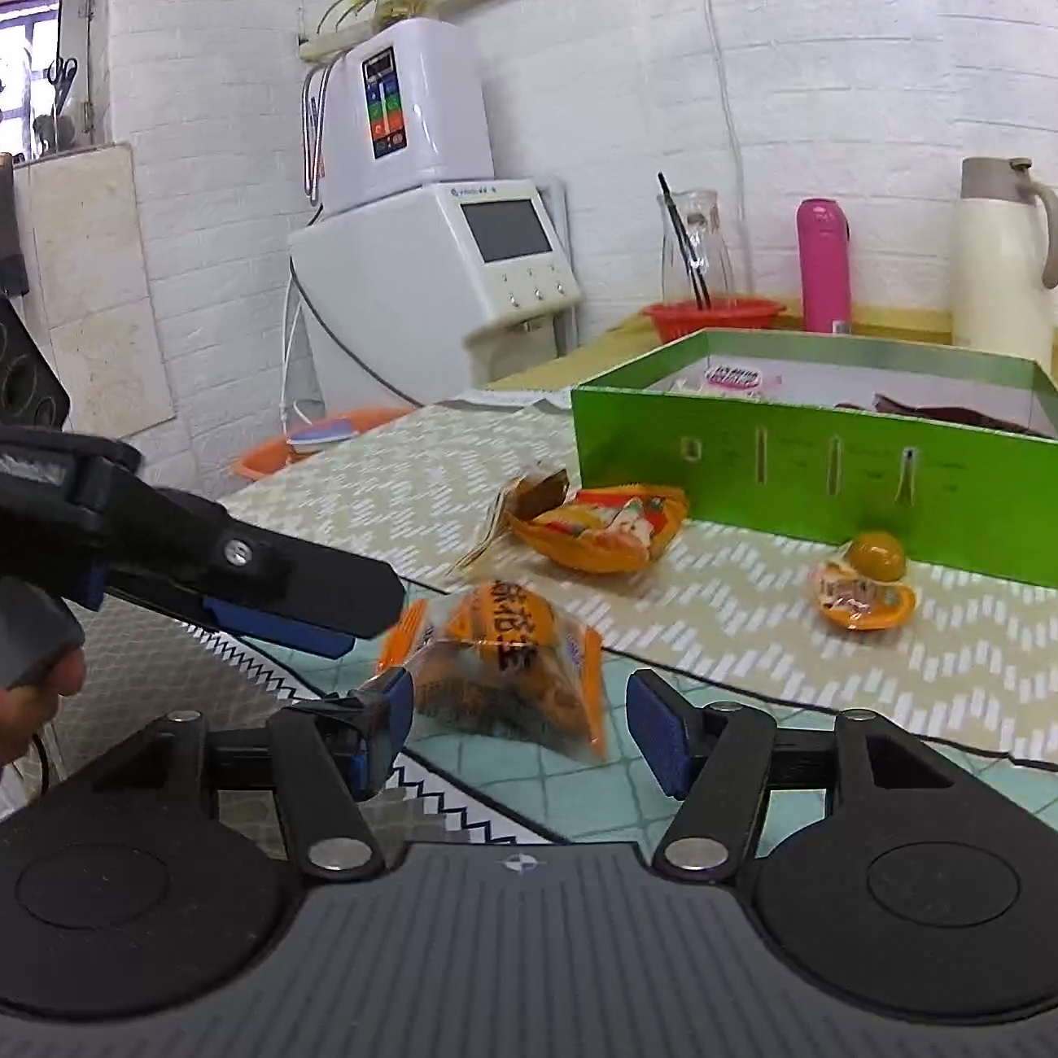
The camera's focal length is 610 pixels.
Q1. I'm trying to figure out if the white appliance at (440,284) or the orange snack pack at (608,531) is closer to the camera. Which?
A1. The orange snack pack

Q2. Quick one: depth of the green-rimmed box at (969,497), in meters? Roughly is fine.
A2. 0.22 meters

